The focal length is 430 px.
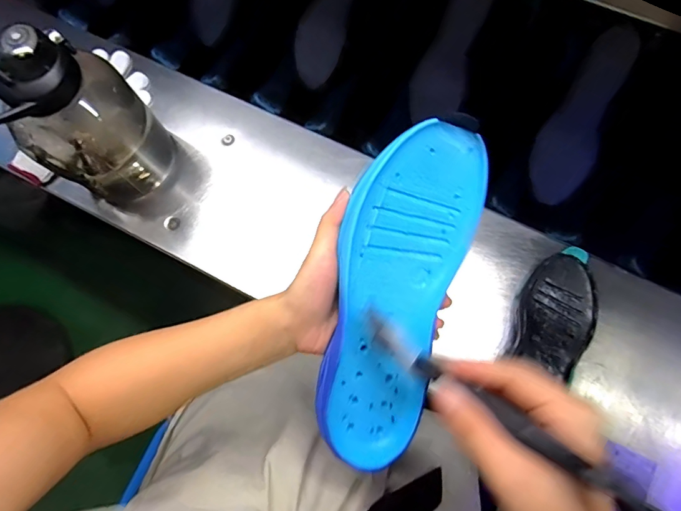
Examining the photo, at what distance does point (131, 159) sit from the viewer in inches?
21.68

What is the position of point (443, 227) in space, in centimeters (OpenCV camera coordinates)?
(7.7, -2.1, 32.4)

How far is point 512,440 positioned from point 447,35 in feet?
1.879

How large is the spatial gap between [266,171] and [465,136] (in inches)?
13.75

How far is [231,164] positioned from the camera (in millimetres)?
593

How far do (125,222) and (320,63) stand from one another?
1.182 feet

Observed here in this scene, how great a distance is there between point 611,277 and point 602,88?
0.831 feet

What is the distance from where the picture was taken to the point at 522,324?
1.615ft

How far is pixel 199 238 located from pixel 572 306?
472 mm

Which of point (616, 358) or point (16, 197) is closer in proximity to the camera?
point (616, 358)

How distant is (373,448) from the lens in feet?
1.069

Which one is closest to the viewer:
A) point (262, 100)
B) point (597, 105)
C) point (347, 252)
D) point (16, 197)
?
point (347, 252)

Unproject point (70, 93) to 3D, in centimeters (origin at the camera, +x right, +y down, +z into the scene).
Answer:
(-26.2, -15.8, 42.0)

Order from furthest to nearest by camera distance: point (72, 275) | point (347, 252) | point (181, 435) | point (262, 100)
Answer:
1. point (72, 275)
2. point (262, 100)
3. point (181, 435)
4. point (347, 252)

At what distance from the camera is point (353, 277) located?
32.0cm

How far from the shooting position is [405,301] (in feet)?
1.065

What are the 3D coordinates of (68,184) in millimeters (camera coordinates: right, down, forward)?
(-369, -97, 588)

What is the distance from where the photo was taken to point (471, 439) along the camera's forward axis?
22.6 centimetres

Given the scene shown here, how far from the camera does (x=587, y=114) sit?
576 mm

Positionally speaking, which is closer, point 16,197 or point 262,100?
point 262,100

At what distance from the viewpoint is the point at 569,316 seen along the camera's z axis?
19.84 inches

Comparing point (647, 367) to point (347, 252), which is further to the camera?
point (647, 367)

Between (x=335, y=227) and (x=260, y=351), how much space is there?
0.112 m
